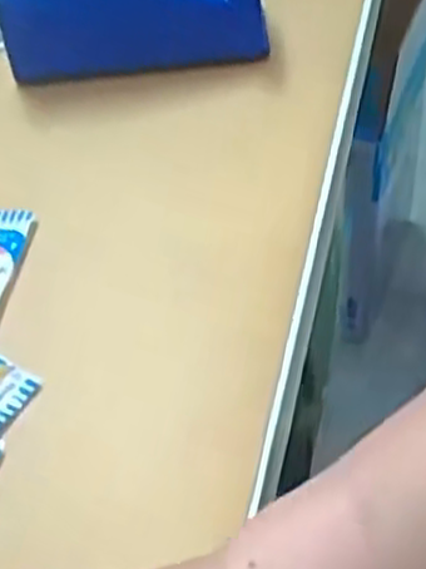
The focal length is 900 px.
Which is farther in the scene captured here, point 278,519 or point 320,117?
point 320,117

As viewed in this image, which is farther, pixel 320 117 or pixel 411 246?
pixel 411 246

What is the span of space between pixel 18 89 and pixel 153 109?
3.25 inches

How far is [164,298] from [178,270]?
16mm

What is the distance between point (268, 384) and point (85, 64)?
0.747 ft

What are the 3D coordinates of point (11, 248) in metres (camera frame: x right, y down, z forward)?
(-0.098, -0.018, 0.449)

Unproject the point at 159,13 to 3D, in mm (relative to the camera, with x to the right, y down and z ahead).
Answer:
(-30, -152, 495)

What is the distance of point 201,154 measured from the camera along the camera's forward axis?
0.488 metres

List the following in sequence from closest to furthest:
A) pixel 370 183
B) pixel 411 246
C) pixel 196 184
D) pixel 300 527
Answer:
pixel 300 527, pixel 196 184, pixel 370 183, pixel 411 246

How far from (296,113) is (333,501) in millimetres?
255

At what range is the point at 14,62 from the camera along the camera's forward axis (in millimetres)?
515

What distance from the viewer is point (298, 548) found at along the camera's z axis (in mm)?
275

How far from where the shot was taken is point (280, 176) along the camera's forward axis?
459 millimetres

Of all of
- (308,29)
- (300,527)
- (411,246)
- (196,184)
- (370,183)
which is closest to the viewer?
(300,527)

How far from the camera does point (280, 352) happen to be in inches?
16.02

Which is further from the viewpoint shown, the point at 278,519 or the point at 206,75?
the point at 206,75

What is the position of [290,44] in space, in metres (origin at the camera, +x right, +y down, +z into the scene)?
(0.047, -0.146, 0.536)

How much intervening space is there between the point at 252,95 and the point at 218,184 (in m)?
0.067

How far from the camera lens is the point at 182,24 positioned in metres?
0.500

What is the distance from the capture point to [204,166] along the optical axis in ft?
1.583

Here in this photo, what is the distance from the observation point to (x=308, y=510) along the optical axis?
291 millimetres

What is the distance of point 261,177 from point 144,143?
77 mm

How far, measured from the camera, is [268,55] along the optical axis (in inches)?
20.48
